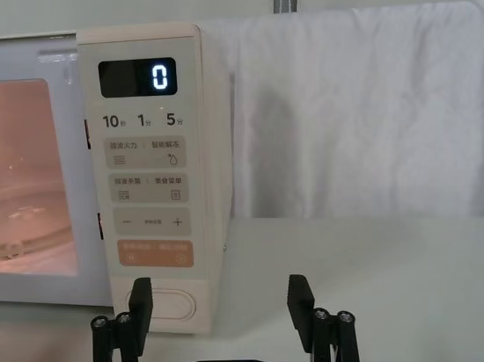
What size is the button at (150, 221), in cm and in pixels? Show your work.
Physical span: about 5.6 cm
Edges: (114, 221), (189, 221)
Apparent span = 189 - 114 = 75 px
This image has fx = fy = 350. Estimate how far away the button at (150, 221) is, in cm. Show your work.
Depth = focal length * physical span / apparent span = 350 * 5.6 / 75 = 26.1 cm
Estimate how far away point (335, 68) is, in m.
0.527
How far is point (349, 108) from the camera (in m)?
0.541
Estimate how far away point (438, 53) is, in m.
0.503
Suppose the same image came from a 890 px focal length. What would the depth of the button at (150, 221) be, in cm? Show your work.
Depth = focal length * physical span / apparent span = 890 * 5.6 / 75 = 66.5 cm
